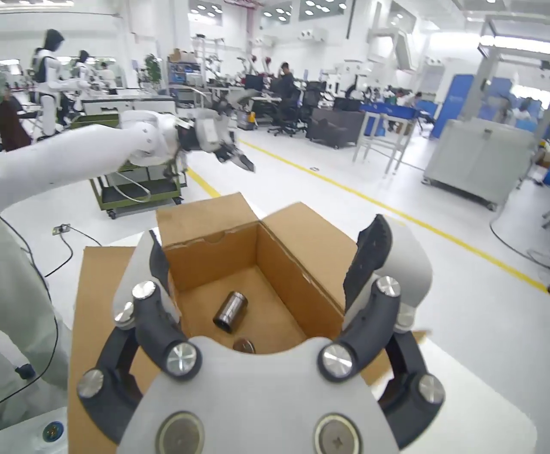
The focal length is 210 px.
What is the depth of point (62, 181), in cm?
34.0
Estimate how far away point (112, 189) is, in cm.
177.4
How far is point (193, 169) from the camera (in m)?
2.652
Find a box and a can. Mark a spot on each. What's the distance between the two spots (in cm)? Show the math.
Box: at (205, 228), depth ≈ 46.3 cm
Can: at (230, 312), depth ≈ 42.9 cm
Gap across the image ≈ 18.5 cm
Depth gap = 46.3 − 42.9 = 3.4 cm
Total distance = √(gap across the image² + depth gap²) = √(18.5² + 3.4²) = 18.8 cm
